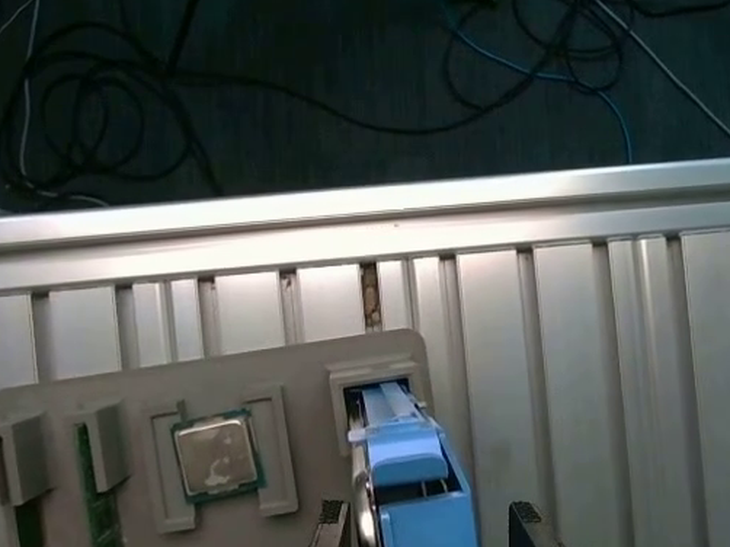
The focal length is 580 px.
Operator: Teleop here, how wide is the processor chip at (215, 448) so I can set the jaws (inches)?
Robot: ~1.4 in
